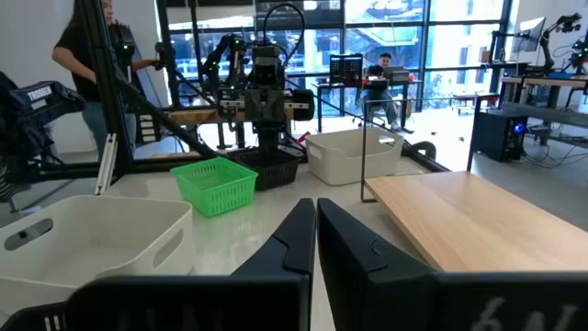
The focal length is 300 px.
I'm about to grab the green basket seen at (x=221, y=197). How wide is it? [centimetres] 14.4 centimetres
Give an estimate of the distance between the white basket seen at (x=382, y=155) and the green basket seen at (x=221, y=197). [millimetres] 343 millimetres
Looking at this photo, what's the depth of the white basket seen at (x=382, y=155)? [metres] 0.638 metres
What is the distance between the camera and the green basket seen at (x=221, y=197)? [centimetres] 51.9 centimetres
